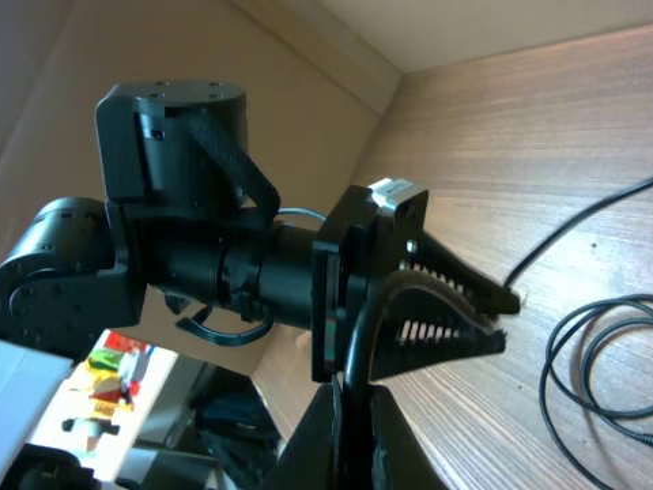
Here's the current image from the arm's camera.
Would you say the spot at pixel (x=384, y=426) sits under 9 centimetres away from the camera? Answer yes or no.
yes

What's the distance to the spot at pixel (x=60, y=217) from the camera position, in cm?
25.0

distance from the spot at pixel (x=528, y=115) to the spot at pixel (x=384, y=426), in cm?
67.2

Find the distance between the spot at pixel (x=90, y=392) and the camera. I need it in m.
2.143

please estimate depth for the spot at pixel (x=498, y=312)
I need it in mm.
222

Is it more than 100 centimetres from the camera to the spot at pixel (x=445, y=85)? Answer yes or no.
no

